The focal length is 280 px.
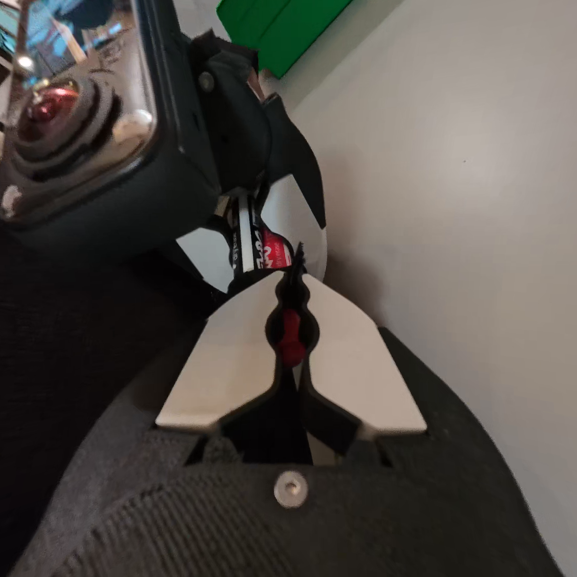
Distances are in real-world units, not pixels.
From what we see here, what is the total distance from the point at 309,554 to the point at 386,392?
40 mm

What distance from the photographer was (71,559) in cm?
4.2

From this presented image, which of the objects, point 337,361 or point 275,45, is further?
point 275,45

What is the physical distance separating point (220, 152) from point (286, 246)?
0.065m

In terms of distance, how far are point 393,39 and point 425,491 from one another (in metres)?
0.347

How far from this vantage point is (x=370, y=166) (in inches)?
9.05

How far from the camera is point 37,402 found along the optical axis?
19.4cm

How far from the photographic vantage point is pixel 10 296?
0.212m

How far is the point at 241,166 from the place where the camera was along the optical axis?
13.5 centimetres

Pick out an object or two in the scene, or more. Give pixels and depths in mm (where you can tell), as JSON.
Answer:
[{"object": "smooth green bin", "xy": [292, 5], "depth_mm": 324}, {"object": "table", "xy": [484, 212], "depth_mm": 160}, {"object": "red marker cap", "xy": [289, 336]}]

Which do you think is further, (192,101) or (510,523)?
(192,101)

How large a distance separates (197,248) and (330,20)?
1.175 ft

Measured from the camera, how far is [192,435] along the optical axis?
63 millimetres

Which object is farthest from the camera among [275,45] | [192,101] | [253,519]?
[275,45]

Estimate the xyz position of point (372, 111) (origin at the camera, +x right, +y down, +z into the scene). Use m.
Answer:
(0.074, -0.154, 0.249)

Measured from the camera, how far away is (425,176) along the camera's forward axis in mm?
193

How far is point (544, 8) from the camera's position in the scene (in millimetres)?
177

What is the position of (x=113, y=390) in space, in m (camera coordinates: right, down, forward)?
(-0.135, 0.080, 0.219)
